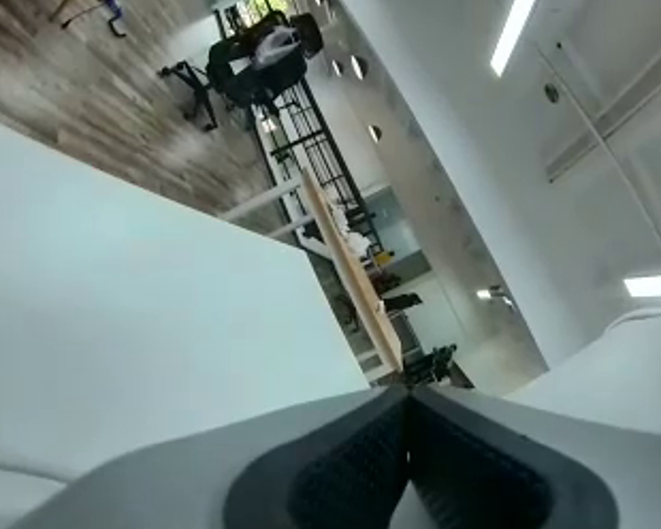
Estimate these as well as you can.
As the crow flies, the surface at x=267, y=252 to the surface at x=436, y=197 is 16 feet.
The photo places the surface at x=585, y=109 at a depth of 8 feet.
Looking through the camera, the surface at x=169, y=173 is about 6 feet away.
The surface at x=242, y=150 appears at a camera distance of 11 feet.
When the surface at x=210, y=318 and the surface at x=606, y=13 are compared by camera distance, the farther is the surface at x=606, y=13.
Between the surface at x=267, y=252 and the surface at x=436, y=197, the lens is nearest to the surface at x=267, y=252.
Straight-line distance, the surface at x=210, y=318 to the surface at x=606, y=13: 11 feet.
